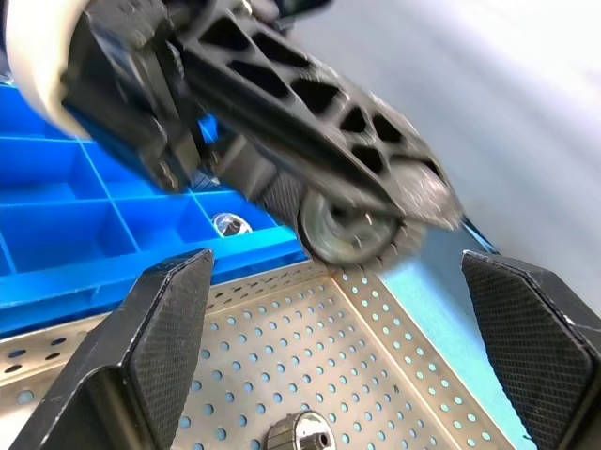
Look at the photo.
how far away is the metal rollers near (349, 228) from the camera in this shot 108 mm
Depth to the spot at (223, 336), please. 242 mm
Tell me the distance between the camera and the spot at (243, 124). 86 mm
I need to know which of the spot at (327, 184) and the spot at (35, 345) is farther from the camera. the spot at (35, 345)
What distance is the spot at (184, 110) from the camera at? 93 mm
